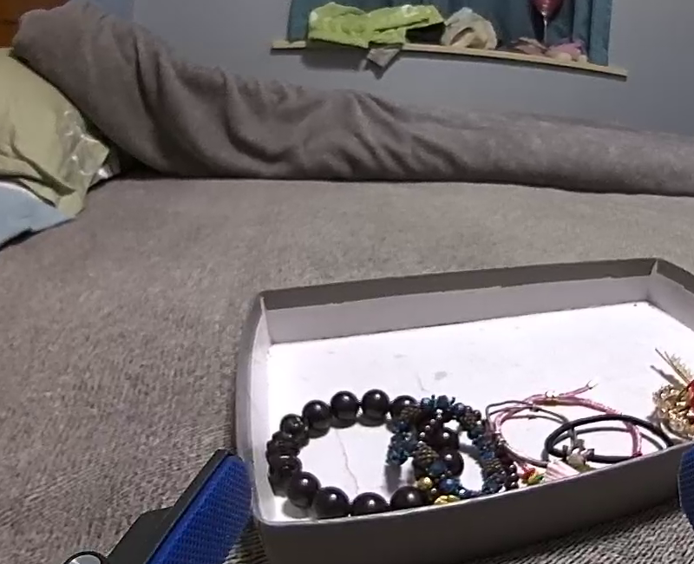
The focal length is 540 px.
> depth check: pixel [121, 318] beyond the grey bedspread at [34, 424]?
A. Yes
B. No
A
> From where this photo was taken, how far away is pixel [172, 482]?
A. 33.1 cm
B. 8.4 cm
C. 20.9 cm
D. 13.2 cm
C
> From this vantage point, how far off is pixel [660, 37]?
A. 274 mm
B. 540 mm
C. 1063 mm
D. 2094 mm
D
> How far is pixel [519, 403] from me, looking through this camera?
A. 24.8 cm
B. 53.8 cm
A
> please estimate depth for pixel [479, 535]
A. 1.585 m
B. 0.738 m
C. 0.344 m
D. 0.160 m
D
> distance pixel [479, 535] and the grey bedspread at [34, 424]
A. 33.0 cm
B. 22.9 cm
B
